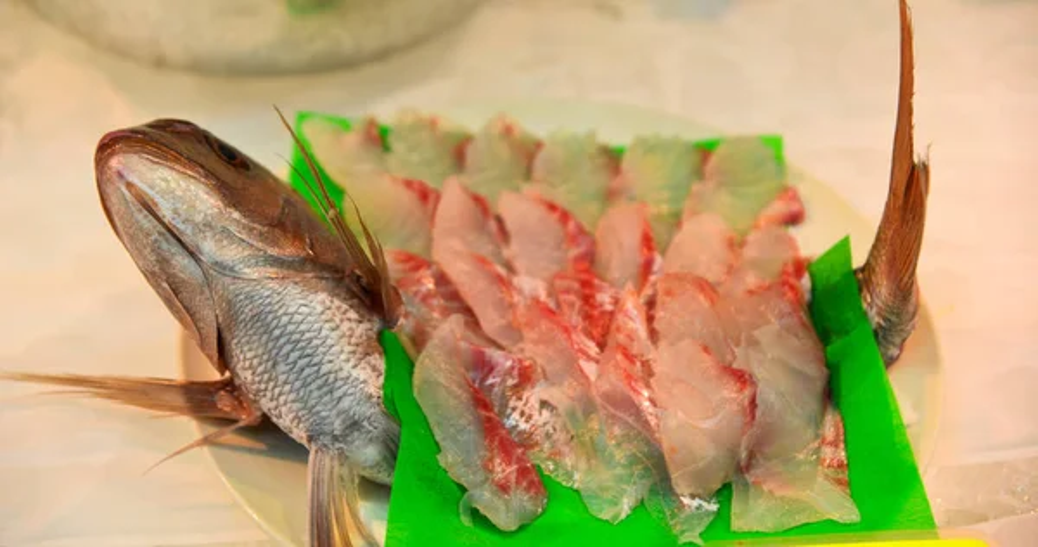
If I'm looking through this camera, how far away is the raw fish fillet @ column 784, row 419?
It's 38.9 cm away.

